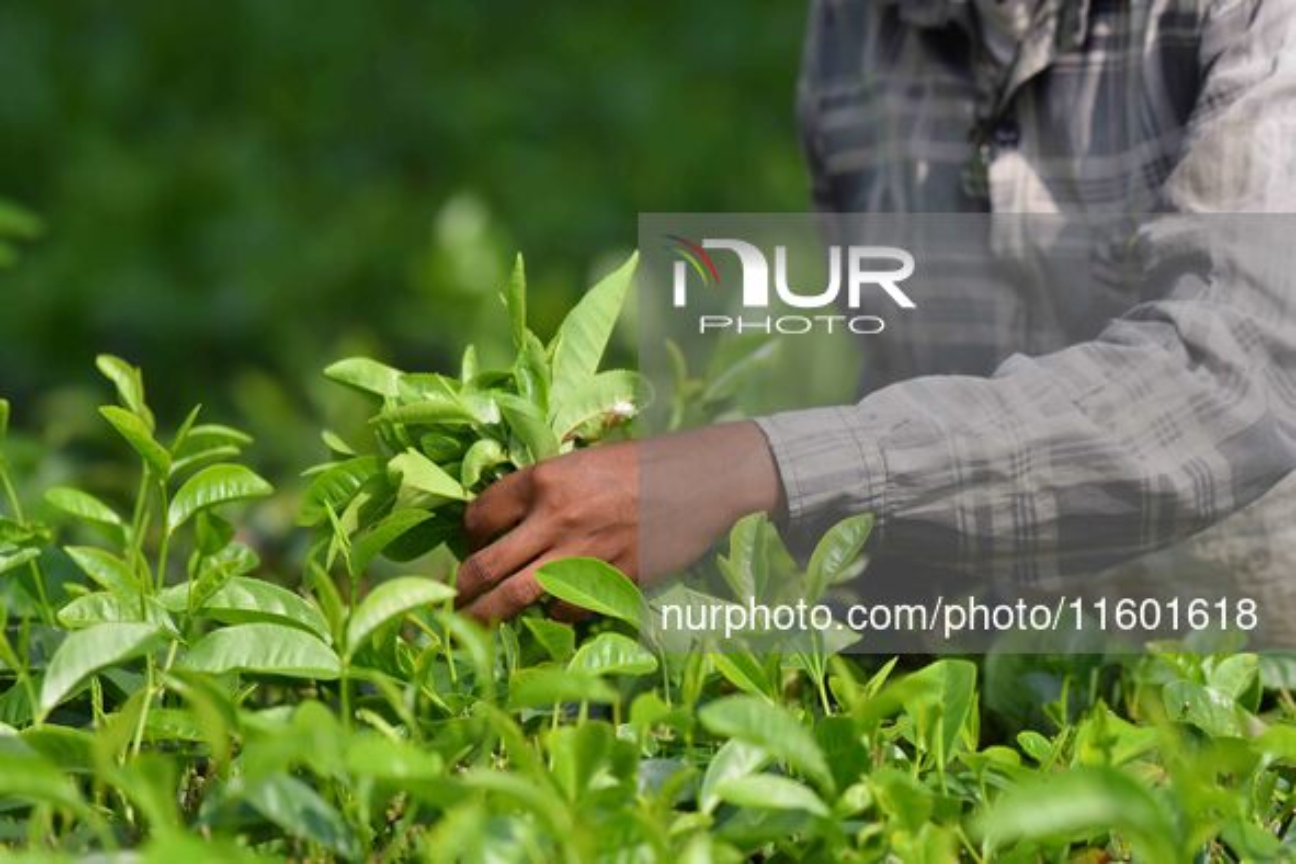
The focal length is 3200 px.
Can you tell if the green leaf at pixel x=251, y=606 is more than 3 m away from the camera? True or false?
False.

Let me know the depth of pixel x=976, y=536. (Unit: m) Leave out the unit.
1.69

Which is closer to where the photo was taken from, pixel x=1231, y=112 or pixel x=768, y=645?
pixel x=768, y=645

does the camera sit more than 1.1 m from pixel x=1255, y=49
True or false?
True.

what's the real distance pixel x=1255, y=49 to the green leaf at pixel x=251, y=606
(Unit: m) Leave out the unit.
0.72

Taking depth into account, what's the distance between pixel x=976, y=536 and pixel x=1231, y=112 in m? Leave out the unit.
0.36

